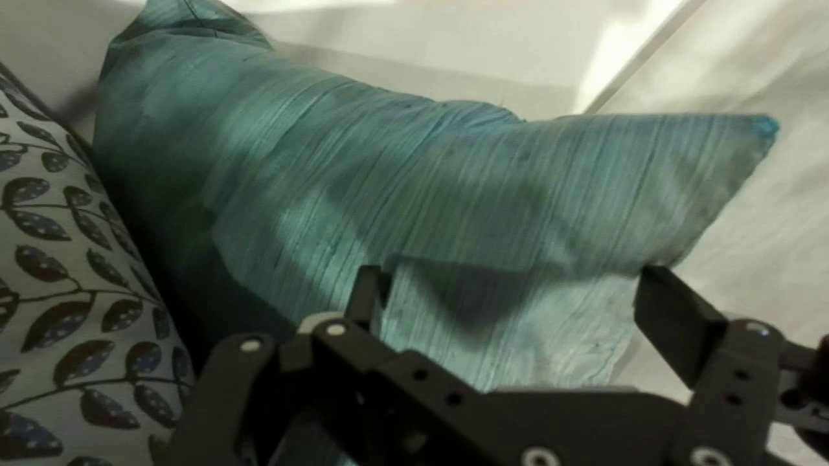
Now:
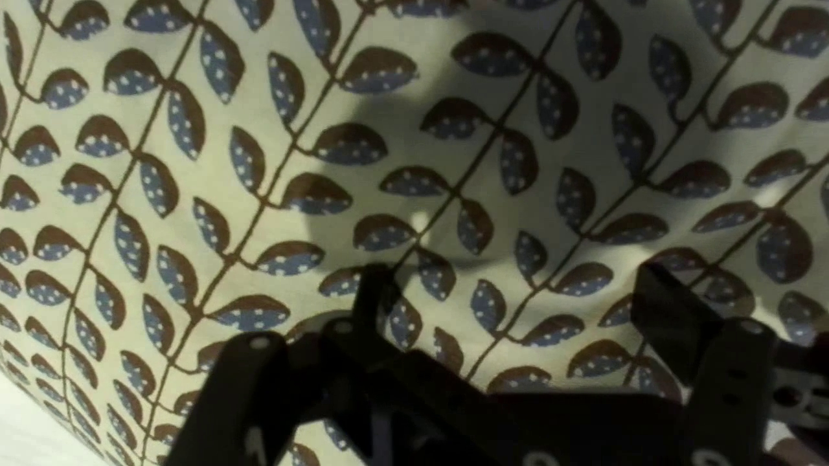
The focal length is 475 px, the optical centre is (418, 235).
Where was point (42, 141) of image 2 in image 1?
out of view
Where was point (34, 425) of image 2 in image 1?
out of view
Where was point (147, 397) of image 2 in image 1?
out of view
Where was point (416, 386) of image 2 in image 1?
on the gripper
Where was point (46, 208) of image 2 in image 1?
out of view
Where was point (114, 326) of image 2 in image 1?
out of view
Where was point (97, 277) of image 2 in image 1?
out of view
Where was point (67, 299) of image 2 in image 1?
out of view
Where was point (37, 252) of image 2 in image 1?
out of view
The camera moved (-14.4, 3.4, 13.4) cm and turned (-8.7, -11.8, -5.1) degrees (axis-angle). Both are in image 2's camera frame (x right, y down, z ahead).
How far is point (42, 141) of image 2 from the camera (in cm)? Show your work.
In image 1: out of view, so can't triangulate
Depth ≈ 15.9 cm
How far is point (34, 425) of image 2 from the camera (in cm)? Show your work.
In image 1: out of view, so can't triangulate
Depth ≈ 63.8 cm
